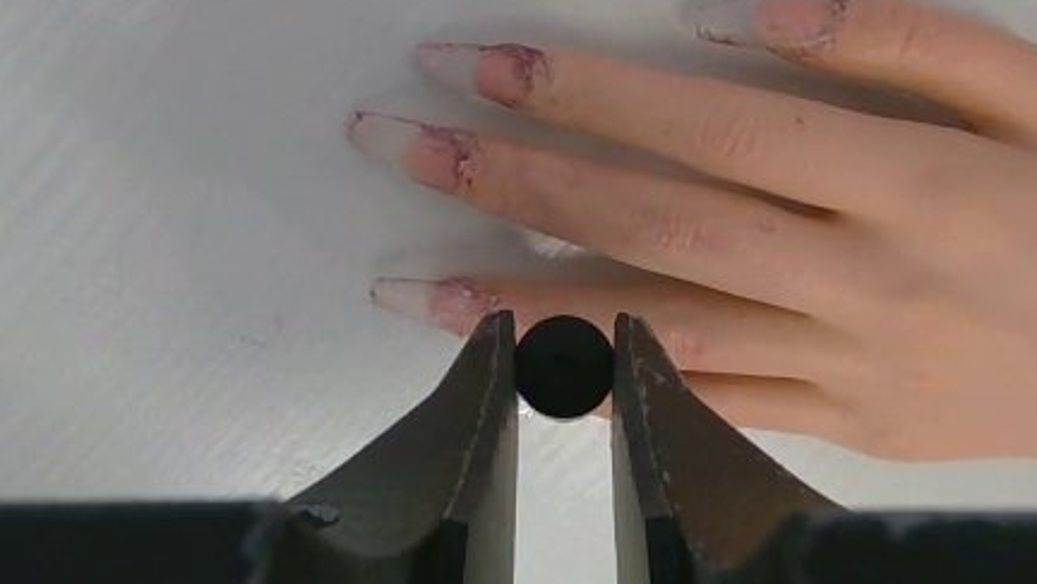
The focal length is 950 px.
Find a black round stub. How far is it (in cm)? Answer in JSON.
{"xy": [565, 359], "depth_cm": 14.2}
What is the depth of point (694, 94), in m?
0.167
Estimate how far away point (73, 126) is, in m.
0.164
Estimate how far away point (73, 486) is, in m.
0.177
